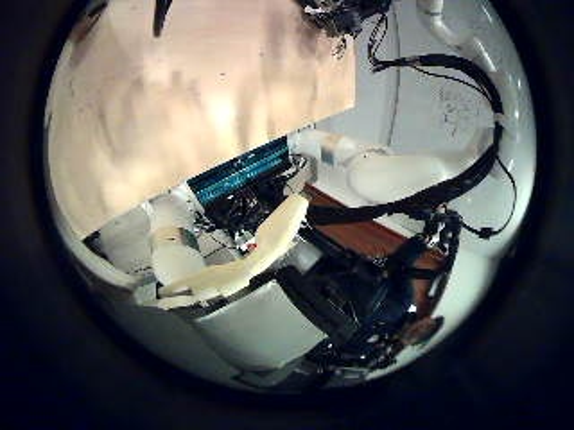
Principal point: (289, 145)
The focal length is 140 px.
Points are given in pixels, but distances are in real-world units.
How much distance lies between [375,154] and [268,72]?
0.32 m

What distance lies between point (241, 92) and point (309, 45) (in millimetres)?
261

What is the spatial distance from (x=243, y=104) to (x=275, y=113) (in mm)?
92

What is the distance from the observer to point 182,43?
0.16 metres

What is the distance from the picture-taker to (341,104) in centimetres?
57.7

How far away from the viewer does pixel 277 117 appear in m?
0.35

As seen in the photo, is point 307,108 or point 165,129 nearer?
point 165,129

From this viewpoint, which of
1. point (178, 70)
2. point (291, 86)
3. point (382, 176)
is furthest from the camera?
point (291, 86)

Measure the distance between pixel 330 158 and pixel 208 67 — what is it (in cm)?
36.8

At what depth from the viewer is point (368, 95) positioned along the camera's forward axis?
97.5 centimetres

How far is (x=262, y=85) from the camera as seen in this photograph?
29.5cm

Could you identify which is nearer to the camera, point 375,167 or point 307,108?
point 375,167

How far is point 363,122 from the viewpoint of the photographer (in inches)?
43.97

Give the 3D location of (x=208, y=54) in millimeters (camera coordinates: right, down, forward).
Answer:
(-148, -167, 197)

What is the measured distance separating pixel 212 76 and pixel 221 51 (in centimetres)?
5.3

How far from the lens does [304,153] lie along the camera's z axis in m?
0.46

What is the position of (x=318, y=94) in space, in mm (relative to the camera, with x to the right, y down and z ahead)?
(100, -175, 443)

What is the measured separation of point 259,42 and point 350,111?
1.12 m

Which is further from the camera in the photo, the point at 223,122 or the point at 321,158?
the point at 321,158

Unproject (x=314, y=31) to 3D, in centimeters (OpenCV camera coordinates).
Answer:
(8.1, -35.9, 34.2)

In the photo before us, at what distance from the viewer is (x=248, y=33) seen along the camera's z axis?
0.23 metres

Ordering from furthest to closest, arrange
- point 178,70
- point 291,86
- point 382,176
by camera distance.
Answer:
point 291,86 > point 382,176 > point 178,70

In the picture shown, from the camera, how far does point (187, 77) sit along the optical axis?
0.611 feet
